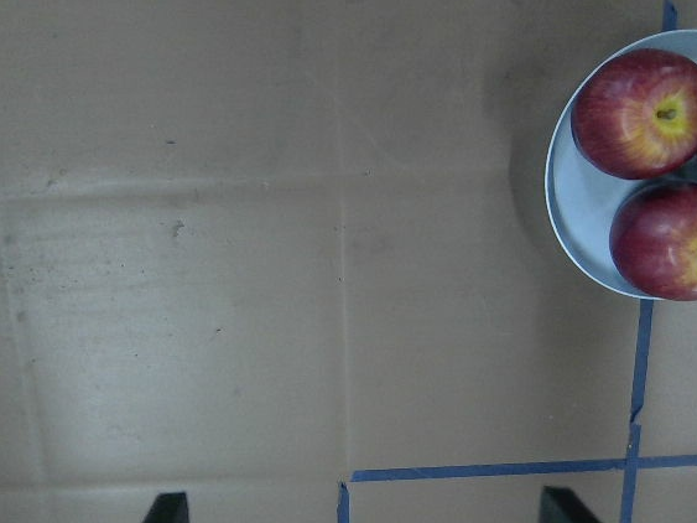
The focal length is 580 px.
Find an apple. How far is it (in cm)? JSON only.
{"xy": [641, 113], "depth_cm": 33.3}
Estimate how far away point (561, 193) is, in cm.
40.5
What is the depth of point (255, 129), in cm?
40.0
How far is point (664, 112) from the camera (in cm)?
33.3
